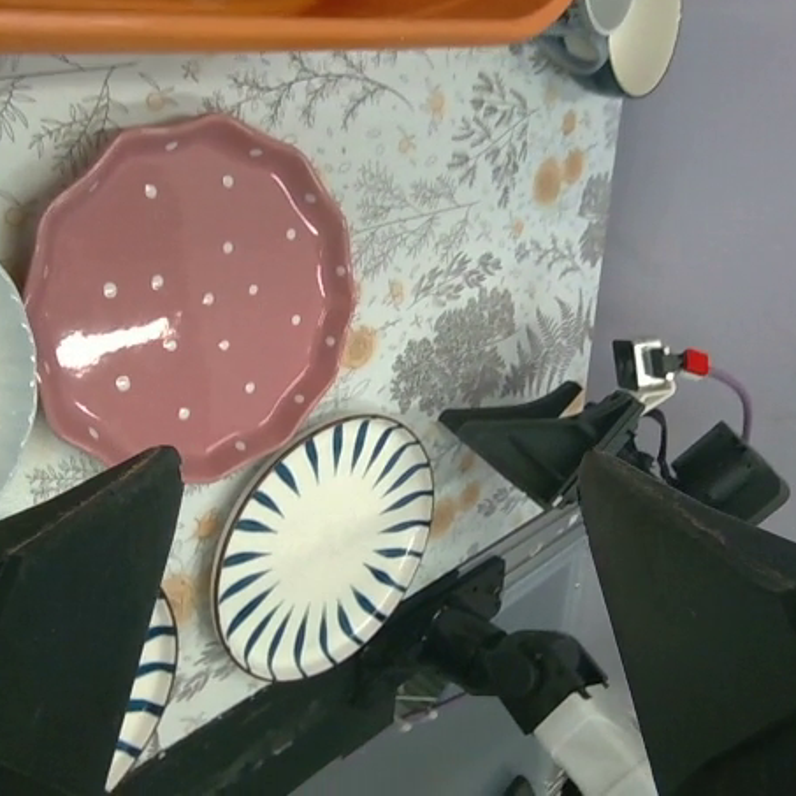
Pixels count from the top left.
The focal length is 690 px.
distance left right from fingers to the striped plate @ (150,691)?
(A) 14.2 centimeters to the right
(B) 14.2 centimeters to the left
B
How far ahead along the tool axis is the pink plate @ (190,299) from the TCP?
(A) 26.9 centimeters
(B) 12.8 centimeters
(C) 18.6 centimeters
(D) 39.0 centimeters
C
Tell me the sideways offset of the pink plate @ (190,299) relative to the end effector.
(A) 10.4 centimeters to the left
(B) 10.4 centimeters to the right
A
I want to know how far the striped plate @ (150,691) is from the camera.
(A) 13.2 centimeters
(B) 23.5 centimeters
(C) 41.7 centimeters
(D) 7.4 centimeters
C
